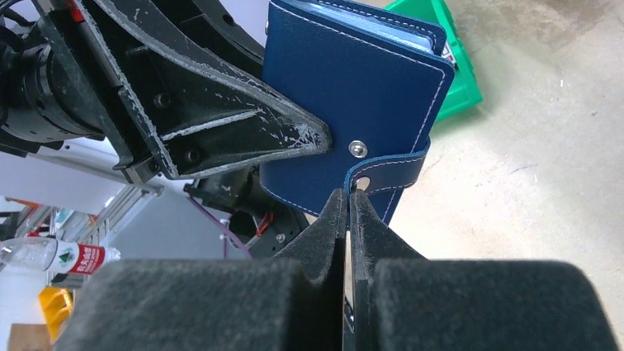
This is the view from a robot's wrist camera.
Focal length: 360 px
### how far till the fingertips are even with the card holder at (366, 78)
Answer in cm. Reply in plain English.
The forward distance from the fingertips along the gripper's axis to the card holder at (366, 78) is 2.9 cm.

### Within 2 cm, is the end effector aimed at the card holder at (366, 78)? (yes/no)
No.

